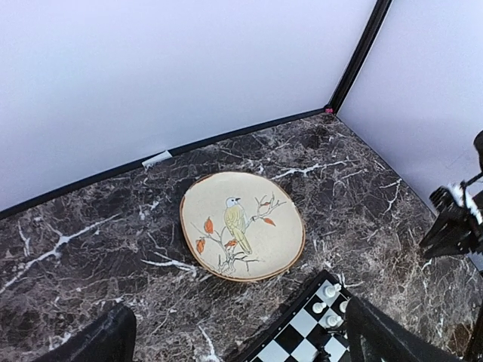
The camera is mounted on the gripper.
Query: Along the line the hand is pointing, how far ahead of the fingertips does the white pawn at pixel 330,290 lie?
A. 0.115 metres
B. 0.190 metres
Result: B.
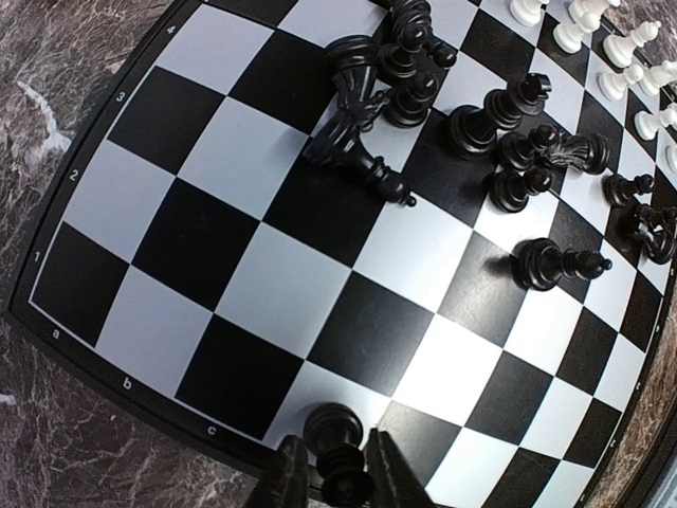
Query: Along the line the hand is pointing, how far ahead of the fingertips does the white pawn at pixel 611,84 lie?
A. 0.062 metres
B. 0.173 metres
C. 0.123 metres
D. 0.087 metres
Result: D.
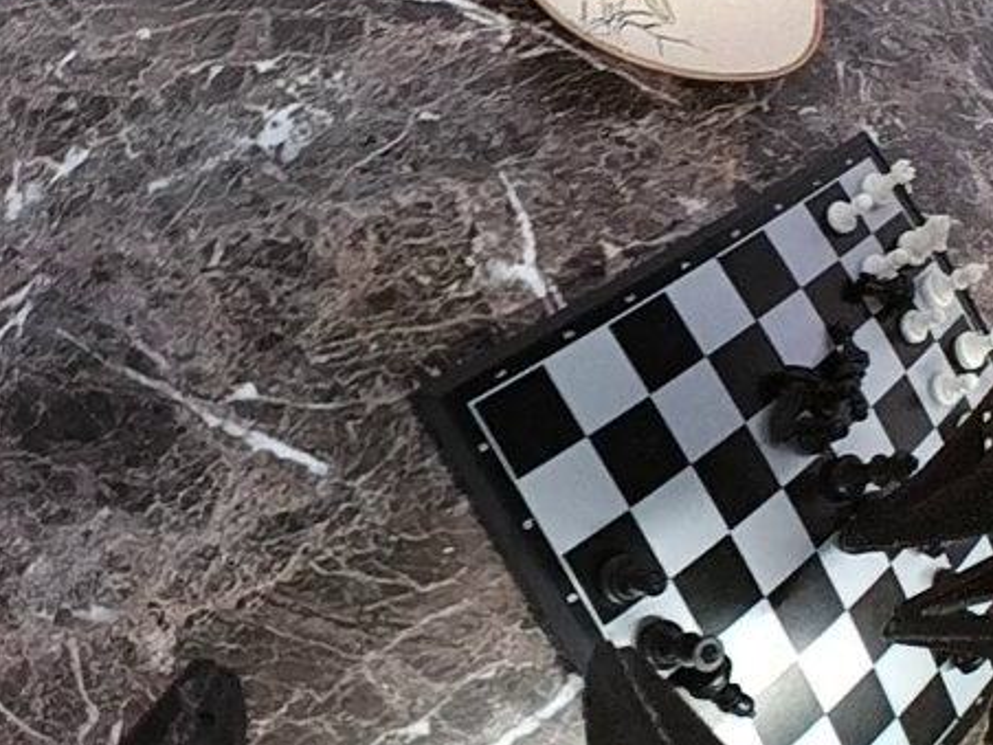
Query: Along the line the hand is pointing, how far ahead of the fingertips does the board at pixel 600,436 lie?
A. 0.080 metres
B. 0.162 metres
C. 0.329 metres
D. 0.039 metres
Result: B.
